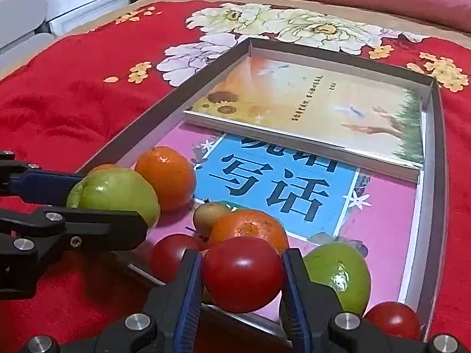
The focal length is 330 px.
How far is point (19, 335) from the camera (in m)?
0.148
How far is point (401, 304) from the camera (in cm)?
12.4
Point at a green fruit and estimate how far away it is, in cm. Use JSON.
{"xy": [338, 266], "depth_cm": 13.6}
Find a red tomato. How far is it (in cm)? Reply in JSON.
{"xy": [243, 268], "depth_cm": 10.2}
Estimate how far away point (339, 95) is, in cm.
30.5
